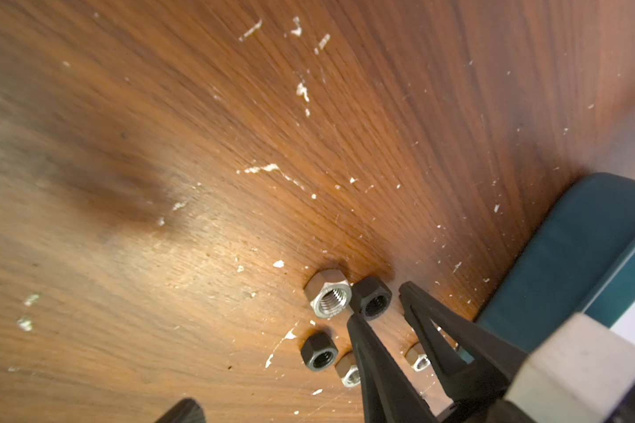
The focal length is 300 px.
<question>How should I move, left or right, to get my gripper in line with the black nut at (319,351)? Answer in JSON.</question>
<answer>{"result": "left"}</answer>
